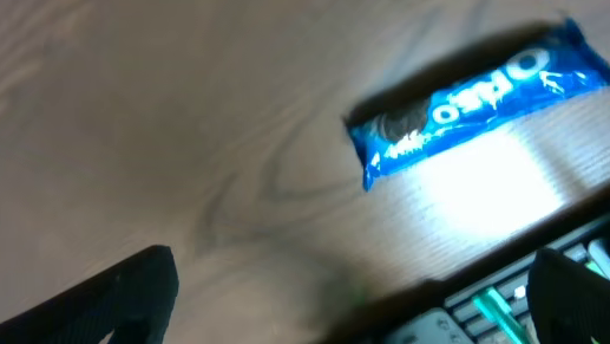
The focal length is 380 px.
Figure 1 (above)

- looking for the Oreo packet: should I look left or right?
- right
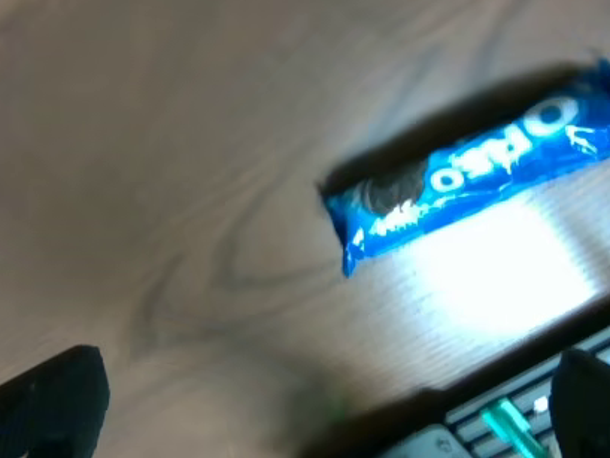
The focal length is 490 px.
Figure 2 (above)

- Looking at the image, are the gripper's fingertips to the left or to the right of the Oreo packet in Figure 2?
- left
